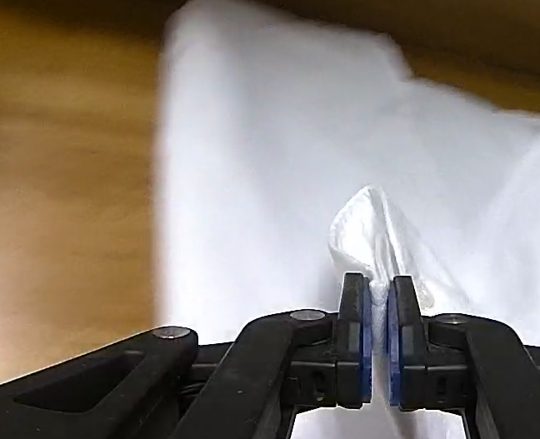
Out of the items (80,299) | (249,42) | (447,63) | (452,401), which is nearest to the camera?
(452,401)

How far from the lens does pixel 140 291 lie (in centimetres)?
21.7

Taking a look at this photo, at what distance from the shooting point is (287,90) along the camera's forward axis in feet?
0.919

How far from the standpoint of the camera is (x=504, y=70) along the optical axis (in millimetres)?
400

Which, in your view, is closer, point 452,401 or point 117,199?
point 452,401

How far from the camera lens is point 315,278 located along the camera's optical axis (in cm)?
23.9

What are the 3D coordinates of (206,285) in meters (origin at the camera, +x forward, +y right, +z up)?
(0.217, -0.022, -0.023)

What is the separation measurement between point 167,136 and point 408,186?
0.114m

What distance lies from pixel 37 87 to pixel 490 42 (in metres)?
0.284

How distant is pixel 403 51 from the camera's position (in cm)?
35.8

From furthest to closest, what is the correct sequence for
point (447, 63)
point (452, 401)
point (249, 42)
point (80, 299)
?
point (447, 63) > point (249, 42) > point (80, 299) > point (452, 401)

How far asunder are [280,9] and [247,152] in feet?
0.384

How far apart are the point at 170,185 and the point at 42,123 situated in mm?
57

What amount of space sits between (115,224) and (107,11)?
11.1cm

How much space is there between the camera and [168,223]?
0.229 m

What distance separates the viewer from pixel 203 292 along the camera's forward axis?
21.6cm

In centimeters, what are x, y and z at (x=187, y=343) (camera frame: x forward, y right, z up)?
(9.6, -1.3, -1.9)

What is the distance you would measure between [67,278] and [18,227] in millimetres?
25

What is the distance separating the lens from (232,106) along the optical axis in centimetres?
25.9

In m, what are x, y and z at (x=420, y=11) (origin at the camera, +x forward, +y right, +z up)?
(0.344, 0.087, 0.122)

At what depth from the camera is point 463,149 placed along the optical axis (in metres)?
0.319

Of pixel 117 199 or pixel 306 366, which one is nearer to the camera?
pixel 306 366

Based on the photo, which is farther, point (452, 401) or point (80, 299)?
point (80, 299)
